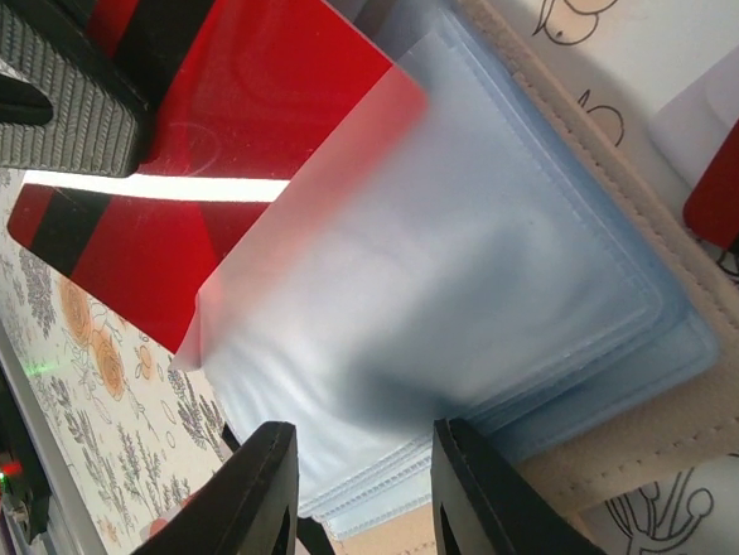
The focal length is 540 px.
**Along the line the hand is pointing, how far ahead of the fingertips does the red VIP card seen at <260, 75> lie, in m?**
It's 0.022 meters.

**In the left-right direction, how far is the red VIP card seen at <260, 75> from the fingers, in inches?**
0.8 inches left to line up with the red VIP card seen at <260, 75>.

